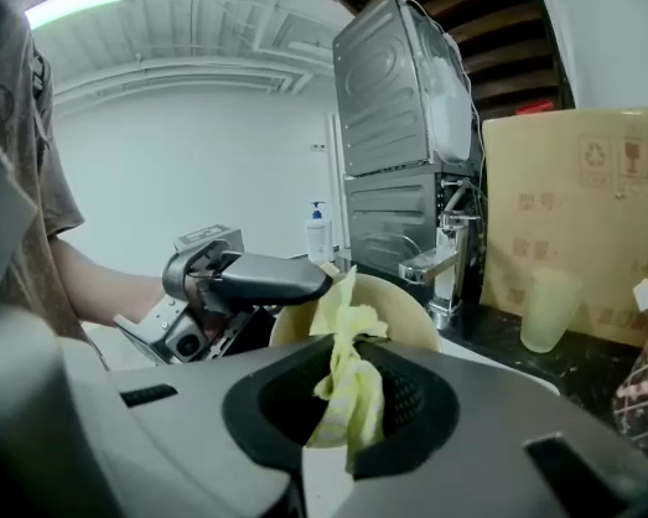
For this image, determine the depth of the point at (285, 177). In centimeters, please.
218.4 cm
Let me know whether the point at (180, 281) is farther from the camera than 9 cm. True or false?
true
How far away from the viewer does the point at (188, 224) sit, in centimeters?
179.7 cm
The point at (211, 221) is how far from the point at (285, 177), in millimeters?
1012 mm
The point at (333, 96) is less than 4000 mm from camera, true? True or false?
true
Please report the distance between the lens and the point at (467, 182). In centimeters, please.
59.2 cm
